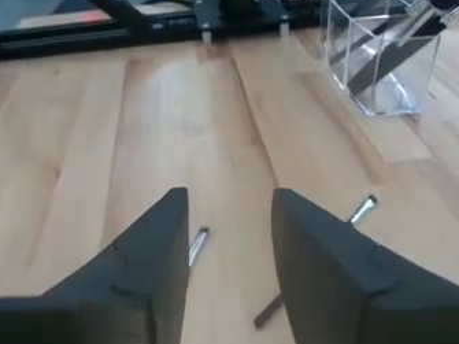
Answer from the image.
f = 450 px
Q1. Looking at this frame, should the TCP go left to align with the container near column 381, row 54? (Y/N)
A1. N.

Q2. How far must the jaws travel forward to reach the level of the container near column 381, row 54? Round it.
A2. About 31 centimetres.

